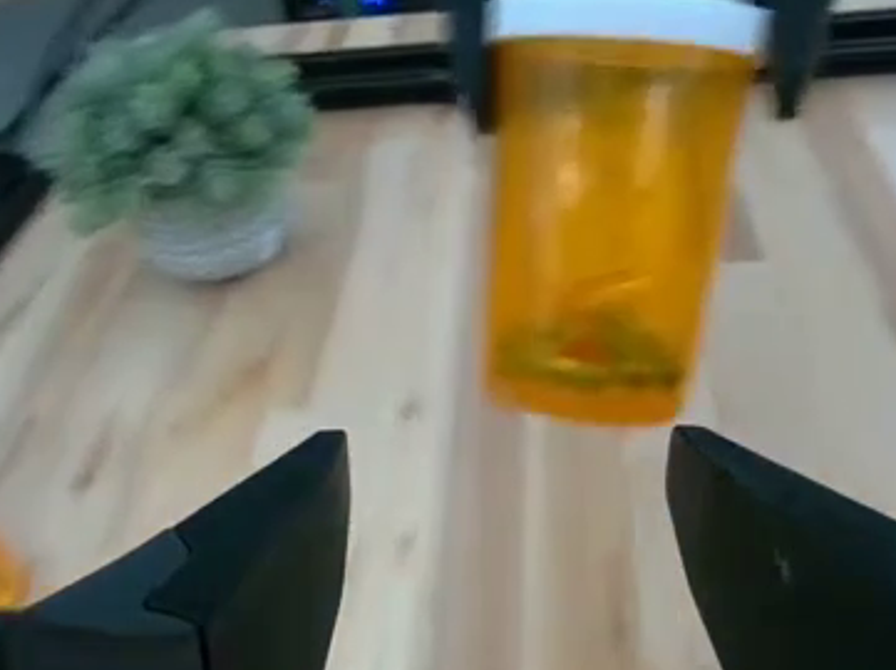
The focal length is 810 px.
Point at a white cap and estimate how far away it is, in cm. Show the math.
Position in the image: (567, 11)
Endpoints: (487, 10), (764, 26)
Size in the image = √((764 - 487)² + (26 - 10)²) = 277 px
Real size ≈ 4.3 cm
Depth = focal length × real size / size in the image = 810 × 4.3 / 277 = 12.6 cm
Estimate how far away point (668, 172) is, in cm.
12.7
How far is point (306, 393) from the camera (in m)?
0.42
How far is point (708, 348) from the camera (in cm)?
40.8
